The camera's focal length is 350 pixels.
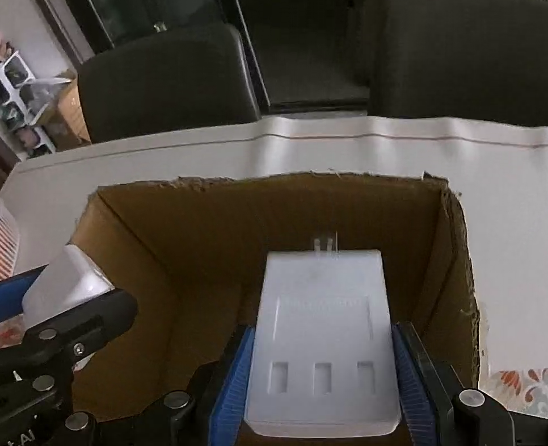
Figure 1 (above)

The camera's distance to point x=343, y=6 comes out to 210.5 cm.
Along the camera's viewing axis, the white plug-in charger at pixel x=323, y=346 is 10.9 cm out.
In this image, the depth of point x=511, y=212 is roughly 29.0 cm.
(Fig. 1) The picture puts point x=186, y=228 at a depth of 23.9 cm.
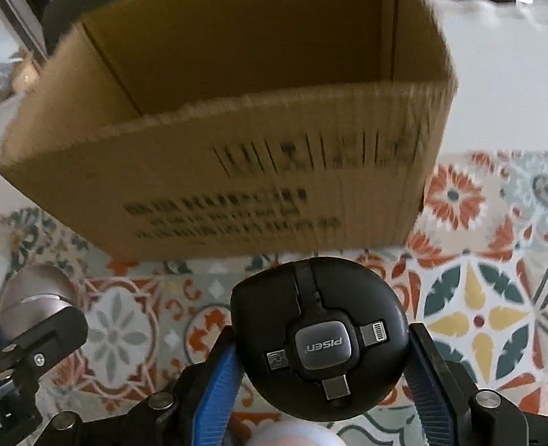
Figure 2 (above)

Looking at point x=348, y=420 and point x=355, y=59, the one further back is point x=355, y=59.
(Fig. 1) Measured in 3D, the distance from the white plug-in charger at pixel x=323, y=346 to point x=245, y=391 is 3.0 cm.
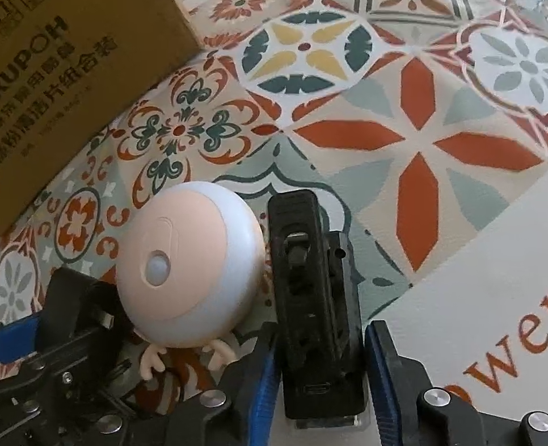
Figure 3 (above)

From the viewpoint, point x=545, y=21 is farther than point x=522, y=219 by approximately 3.3 cm.
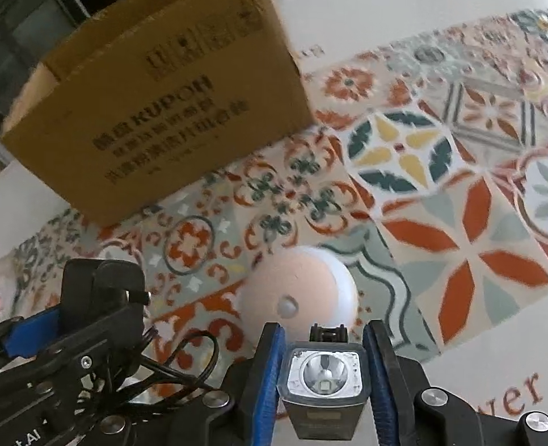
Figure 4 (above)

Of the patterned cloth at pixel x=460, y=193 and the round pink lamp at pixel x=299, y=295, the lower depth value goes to the round pink lamp.
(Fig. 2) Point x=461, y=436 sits 5.5 cm from the camera.
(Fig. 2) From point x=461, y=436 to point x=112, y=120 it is 31.0 cm.
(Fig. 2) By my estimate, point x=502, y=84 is 28.6 cm from the camera.
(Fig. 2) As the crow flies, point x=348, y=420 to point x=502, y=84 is 34.5 cm.
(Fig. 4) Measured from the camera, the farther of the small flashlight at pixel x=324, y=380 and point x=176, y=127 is point x=176, y=127.
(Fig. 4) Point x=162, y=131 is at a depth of 25.3 cm.
